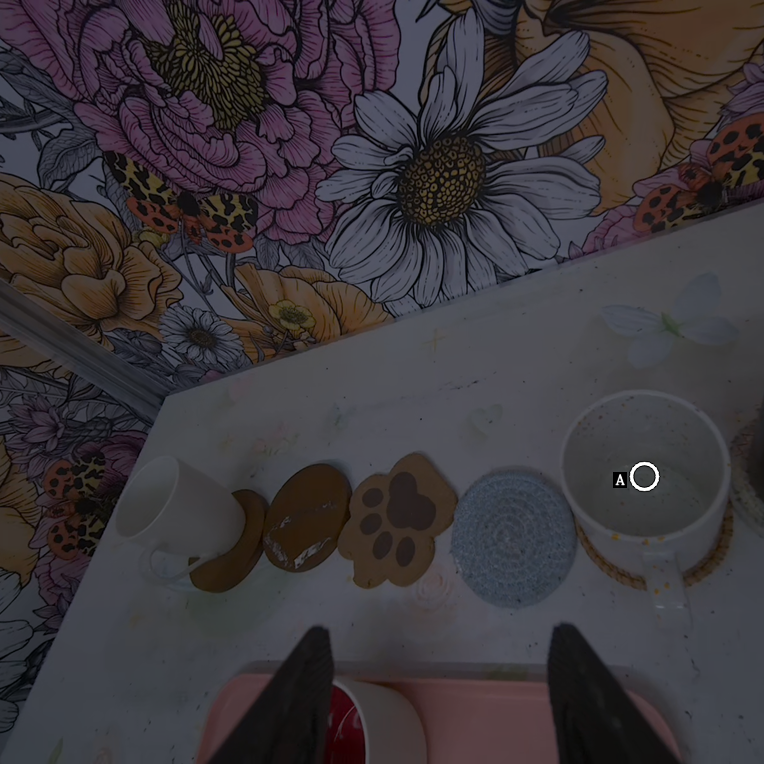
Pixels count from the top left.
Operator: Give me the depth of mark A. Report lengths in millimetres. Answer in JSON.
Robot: {"result_mm": 323}
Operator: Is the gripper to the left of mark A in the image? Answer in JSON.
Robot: {"result": true}
